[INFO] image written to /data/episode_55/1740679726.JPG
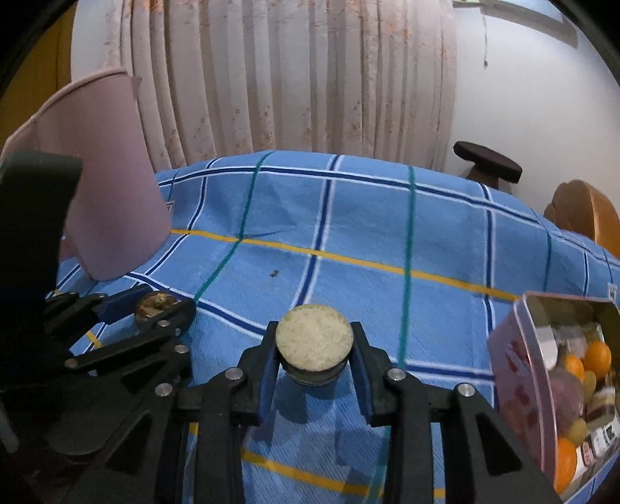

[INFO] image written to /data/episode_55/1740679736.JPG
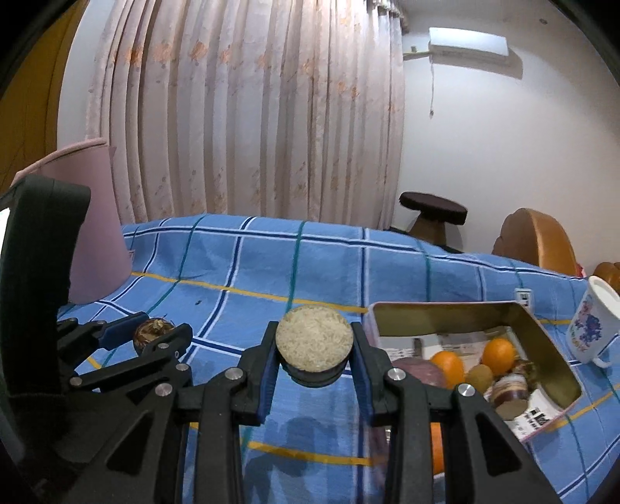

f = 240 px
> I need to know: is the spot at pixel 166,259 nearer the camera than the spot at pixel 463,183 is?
yes
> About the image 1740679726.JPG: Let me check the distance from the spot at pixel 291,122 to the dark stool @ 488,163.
140.8 centimeters
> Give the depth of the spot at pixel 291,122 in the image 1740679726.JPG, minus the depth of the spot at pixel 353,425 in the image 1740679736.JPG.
77.1 centimeters
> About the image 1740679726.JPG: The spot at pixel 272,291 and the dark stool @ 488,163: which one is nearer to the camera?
the spot at pixel 272,291
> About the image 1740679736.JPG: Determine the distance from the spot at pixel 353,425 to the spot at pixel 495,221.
247.3 centimeters
